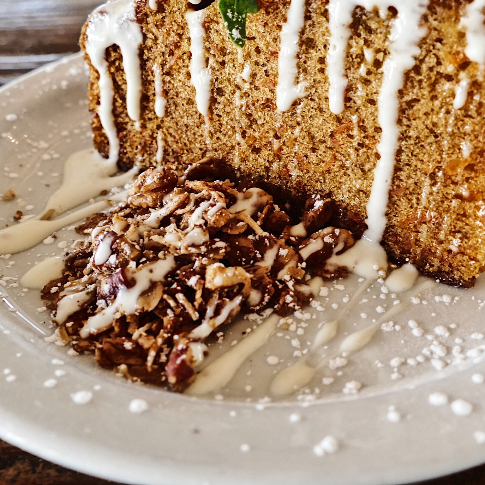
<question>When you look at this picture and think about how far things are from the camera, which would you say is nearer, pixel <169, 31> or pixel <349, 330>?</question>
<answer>Pixel <349, 330></answer>
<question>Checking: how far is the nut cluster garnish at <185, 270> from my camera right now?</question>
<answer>24.0cm</answer>
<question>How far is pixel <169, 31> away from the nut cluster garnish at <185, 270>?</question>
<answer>8.4cm</answer>
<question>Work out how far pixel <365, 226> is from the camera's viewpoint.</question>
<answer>27.3cm</answer>
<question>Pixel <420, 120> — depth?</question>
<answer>25.0cm</answer>
